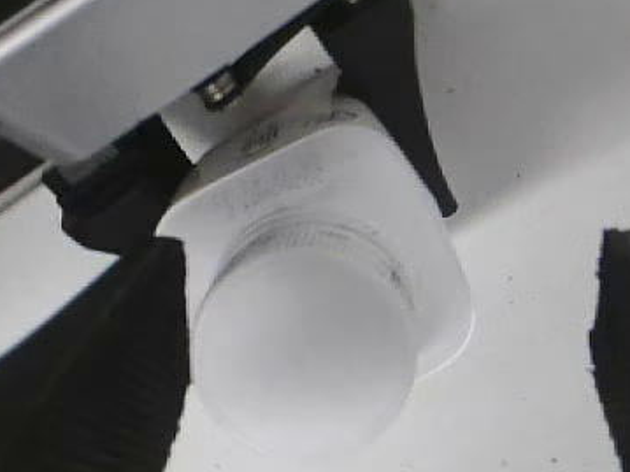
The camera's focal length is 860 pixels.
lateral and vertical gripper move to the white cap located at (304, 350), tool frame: left 15 millimetres, down 22 millimetres
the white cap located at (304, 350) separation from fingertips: 32 millimetres
